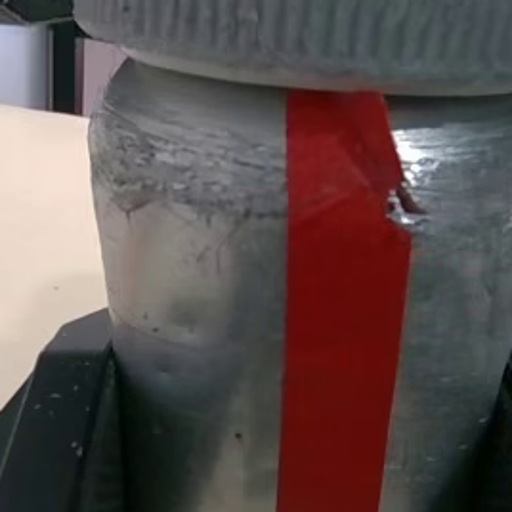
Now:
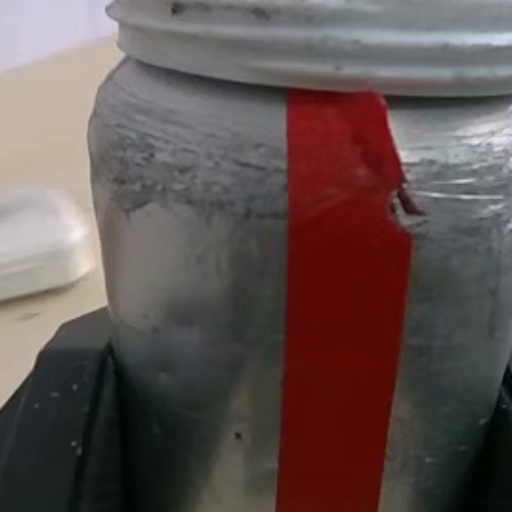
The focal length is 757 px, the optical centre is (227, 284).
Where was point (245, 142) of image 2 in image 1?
moved
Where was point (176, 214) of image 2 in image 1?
moved
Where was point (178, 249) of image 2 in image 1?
moved
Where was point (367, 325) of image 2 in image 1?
on the gripper
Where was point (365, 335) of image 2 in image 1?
on the gripper
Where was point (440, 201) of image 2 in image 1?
moved
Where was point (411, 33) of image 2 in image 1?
moved
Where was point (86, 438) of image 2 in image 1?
on the gripper
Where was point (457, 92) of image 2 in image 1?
on the gripper
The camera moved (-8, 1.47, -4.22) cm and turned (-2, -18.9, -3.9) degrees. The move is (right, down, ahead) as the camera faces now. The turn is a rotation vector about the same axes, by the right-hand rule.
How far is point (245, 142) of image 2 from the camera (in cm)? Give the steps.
Match in image 1: it moved, so can't triangulate
Depth by eye: about 6.0 cm
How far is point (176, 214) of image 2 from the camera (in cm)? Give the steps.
Match in image 1: it moved, so can't triangulate
Depth by eye: about 6.3 cm
